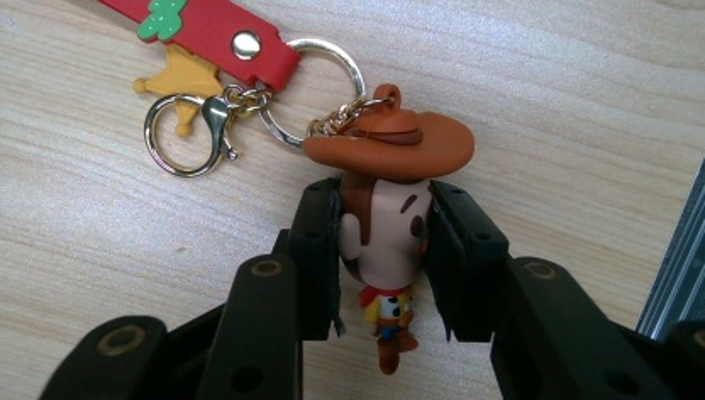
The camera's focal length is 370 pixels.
- What's the camera depth reading for the red strap seen at (x=205, y=24), in cm? Roughly is fine.
= 10
- Depth to the gold lobster clasp seen at (x=216, y=122), please. (in cm) Roughly is fine.
= 10
- Tell me which of point (x=383, y=141) and point (x=395, y=60) sits nearer to the lens.
= point (x=383, y=141)
